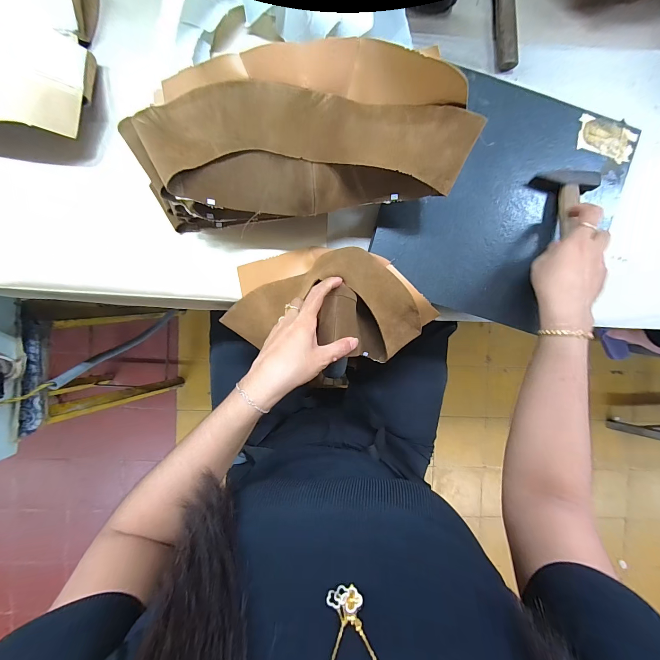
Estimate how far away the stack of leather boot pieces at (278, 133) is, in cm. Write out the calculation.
Opposite edges: (121, 138), (467, 84)
Actual size: about 38.4 cm
Size in pixels = sqrt((467 - 121)^2 + (138 - 84)^2) = 350 px
Focal length: about 300 px
Depth = focal length * actual size / size in pixels = 300 * 38.4 / 350 = 32.9 cm
